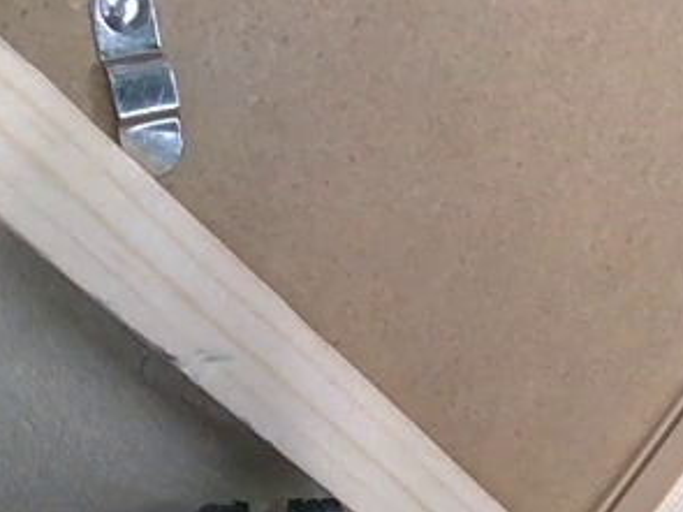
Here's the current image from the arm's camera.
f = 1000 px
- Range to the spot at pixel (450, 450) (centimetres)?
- Close to 15.7 centimetres.
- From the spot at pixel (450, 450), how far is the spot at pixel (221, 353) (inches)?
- Just about 2.0 inches.
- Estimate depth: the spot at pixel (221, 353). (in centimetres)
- 12.4 centimetres, roughly.
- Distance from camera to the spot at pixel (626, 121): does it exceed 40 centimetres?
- No.
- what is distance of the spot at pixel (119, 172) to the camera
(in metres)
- Estimated at 0.113 metres.
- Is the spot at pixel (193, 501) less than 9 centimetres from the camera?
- No.
